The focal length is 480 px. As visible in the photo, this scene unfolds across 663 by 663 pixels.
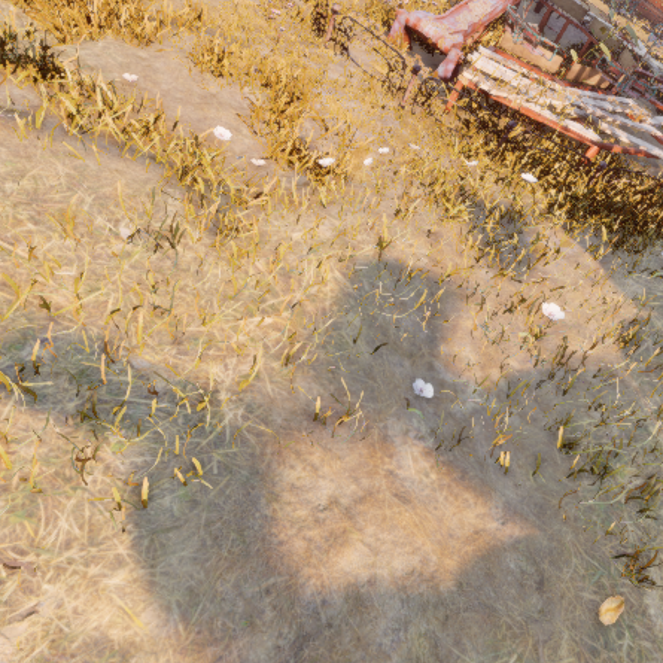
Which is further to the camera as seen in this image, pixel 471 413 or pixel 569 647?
pixel 471 413

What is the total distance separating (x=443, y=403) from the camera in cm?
512

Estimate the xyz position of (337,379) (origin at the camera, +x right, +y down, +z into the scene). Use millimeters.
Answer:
(75, 511, 4897)

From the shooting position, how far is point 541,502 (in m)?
4.49

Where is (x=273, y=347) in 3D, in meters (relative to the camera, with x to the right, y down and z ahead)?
(-0.56, 0.19, 4.84)

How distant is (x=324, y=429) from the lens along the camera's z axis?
4.44 m

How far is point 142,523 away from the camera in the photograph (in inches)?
131

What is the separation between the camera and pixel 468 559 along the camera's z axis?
12.8ft

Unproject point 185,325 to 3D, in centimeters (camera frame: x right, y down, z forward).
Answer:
(-134, -3, 460)

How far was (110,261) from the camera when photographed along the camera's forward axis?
470 cm

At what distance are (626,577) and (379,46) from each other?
10.9 m

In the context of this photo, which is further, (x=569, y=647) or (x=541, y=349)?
(x=541, y=349)

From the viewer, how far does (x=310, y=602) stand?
10.9 ft

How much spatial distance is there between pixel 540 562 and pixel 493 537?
47 centimetres

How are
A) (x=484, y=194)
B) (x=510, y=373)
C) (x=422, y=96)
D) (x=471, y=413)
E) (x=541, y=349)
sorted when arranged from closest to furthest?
(x=471, y=413) → (x=510, y=373) → (x=541, y=349) → (x=484, y=194) → (x=422, y=96)

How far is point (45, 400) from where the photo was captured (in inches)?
145

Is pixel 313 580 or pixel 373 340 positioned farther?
pixel 373 340

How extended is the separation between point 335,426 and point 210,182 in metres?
3.51

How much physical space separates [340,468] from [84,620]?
2.13 m

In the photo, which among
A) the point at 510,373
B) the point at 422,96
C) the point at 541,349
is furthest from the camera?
the point at 422,96

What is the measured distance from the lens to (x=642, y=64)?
17.1 meters

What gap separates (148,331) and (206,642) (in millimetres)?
2531

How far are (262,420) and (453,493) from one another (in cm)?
192
